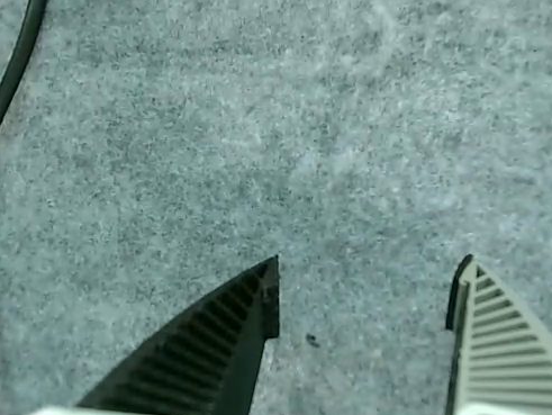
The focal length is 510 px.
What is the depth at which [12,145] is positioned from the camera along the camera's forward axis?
0.560ft

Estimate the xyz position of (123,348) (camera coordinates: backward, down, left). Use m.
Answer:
(-0.161, 0.043, 0.047)

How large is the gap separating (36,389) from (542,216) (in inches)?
6.29

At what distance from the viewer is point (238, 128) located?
0.506ft

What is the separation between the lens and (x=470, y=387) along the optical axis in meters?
0.085

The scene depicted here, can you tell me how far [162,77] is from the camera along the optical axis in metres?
0.160

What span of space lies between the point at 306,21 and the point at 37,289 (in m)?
0.119

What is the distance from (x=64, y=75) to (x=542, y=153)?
0.147 metres

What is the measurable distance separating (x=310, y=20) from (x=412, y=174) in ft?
0.180

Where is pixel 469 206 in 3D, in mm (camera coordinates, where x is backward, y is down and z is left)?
(-140, 0, -53)

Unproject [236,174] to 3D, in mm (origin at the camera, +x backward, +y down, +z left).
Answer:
(-154, -10, 12)

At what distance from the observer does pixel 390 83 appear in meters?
0.145

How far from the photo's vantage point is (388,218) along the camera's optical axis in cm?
14.4

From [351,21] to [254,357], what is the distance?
0.319ft

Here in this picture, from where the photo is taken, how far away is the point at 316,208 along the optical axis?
148mm

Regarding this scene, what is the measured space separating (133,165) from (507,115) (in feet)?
0.365

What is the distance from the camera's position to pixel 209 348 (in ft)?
0.324

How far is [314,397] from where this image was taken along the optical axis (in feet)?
0.484
